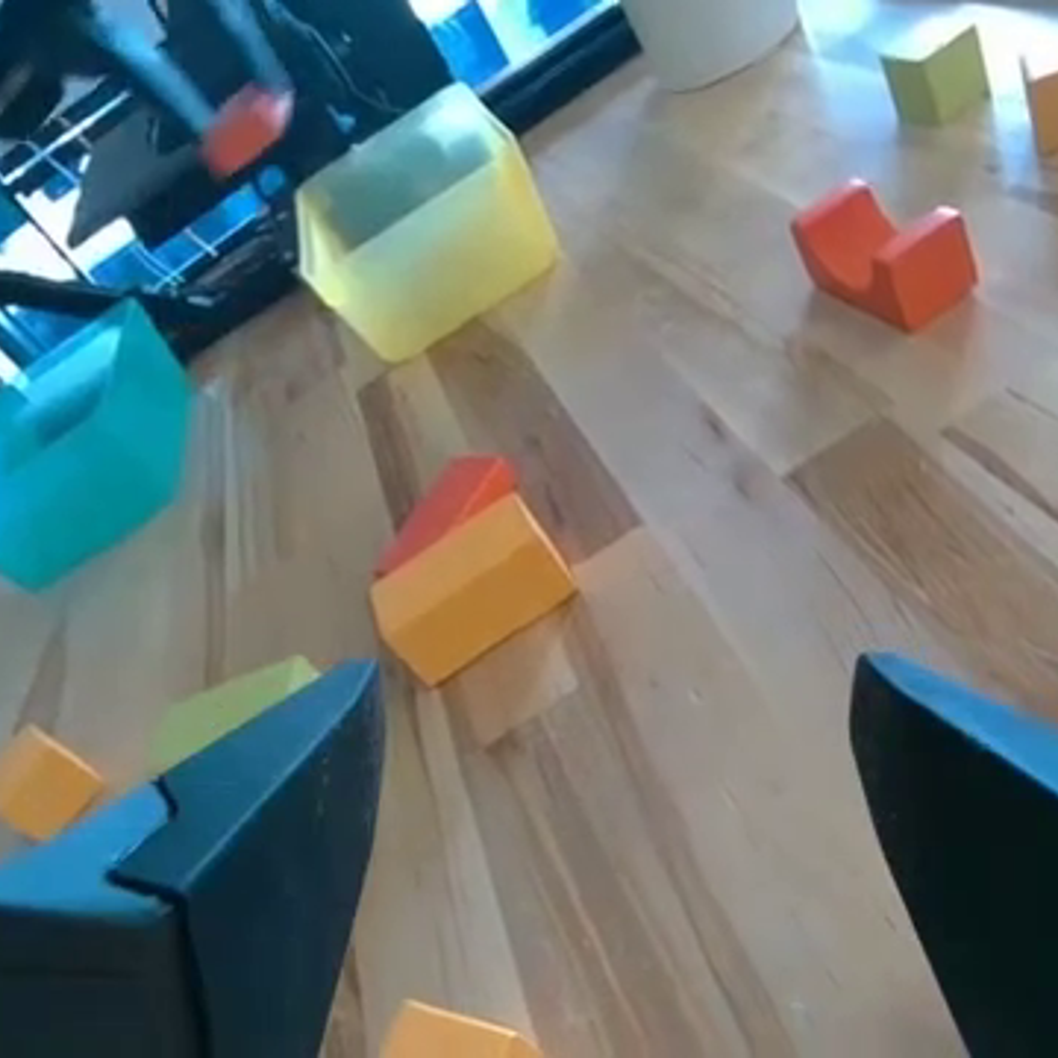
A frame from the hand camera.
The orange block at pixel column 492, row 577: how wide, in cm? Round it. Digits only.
4
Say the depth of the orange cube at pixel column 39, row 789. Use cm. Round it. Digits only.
37
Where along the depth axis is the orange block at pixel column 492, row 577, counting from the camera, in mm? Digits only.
307
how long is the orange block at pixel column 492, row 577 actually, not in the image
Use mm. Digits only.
61
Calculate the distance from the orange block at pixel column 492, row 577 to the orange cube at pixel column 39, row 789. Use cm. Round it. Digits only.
21
